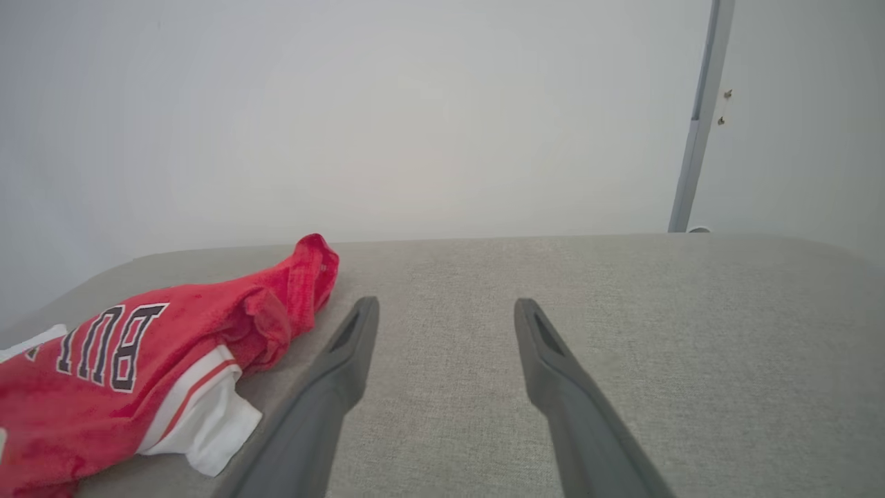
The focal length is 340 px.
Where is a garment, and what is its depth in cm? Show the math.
Pixel: (138, 359)
Edge pixels: (140, 295), (203, 473)
Apparent span = √((203 − 140)² + (473 − 295)²) = 189 px
Actual span ≈ 12.9 cm
Distance from the camera = focal length × actual span / apparent span = 340 × 12.9 / 189 = 23.2 cm
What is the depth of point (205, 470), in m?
0.210
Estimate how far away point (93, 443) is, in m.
0.188
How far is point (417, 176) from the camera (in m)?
0.581
